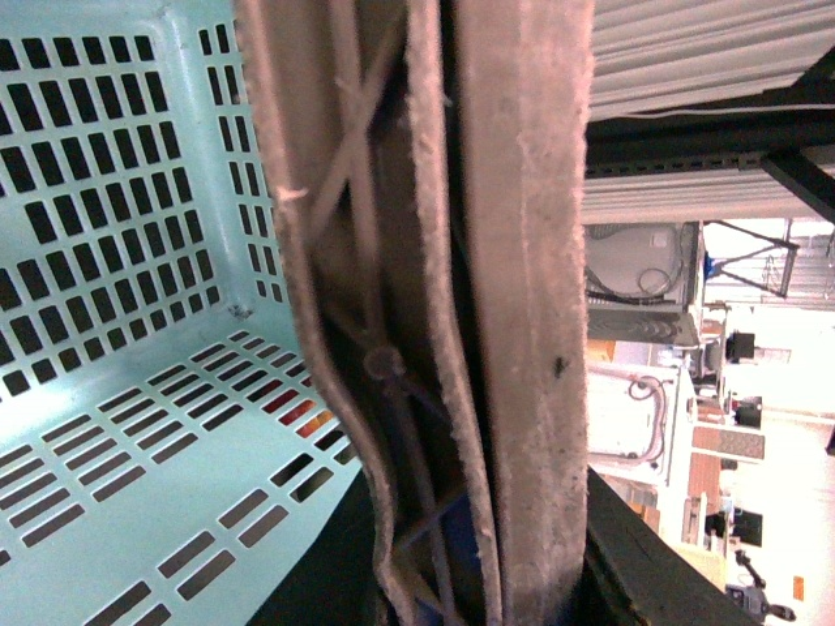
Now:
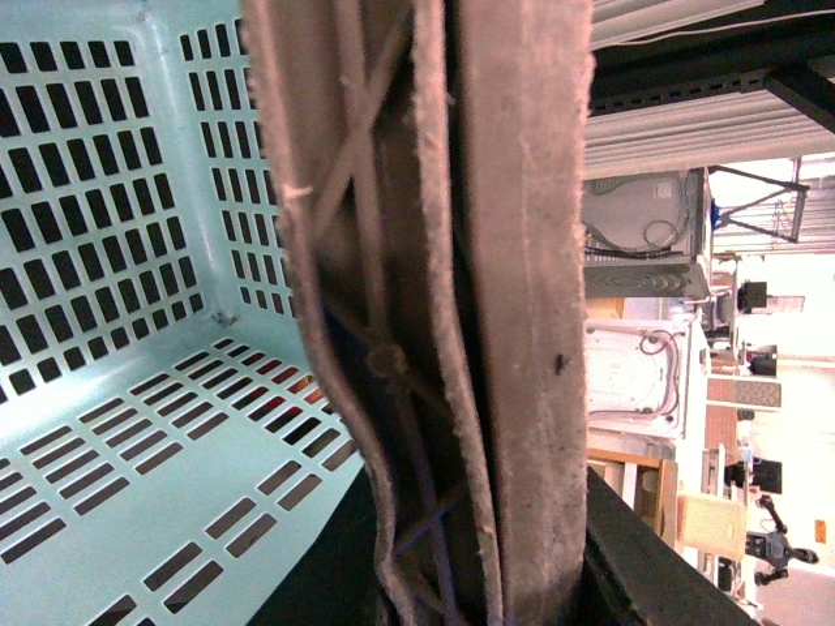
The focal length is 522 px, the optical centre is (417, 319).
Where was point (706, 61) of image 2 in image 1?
[707, 139]
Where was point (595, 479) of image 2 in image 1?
on the gripper
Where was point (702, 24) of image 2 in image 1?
[704, 105]
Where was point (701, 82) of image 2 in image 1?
[701, 158]
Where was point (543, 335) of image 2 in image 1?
moved
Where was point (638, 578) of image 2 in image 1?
on the gripper
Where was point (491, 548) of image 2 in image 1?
moved
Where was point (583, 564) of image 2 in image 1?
on the gripper
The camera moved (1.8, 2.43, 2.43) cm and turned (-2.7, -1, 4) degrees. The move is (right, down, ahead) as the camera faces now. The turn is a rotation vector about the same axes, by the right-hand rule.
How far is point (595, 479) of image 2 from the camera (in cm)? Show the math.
In image 1: it moves with the camera, so can't triangulate
Depth ≈ 8.2 cm
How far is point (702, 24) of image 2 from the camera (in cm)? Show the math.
In image 1: (704, 105)
Lens distortion: small
With the camera's turn undone = (704, 105) rotated by (2.7, 1, -4) degrees = (705, 53)
Parallax in y = 53 − 24 = 29 px
Pixels from centre = 53 − 319 = -266 px
Depth = (focal length × move down − pixels from centre × move ahead) / parallax = (522 × 2.43 − (-266) × 2.43) / 29 = (1268.46 − (-646.38)) / 29 = 1914.84 / 29 = 66.0 cm
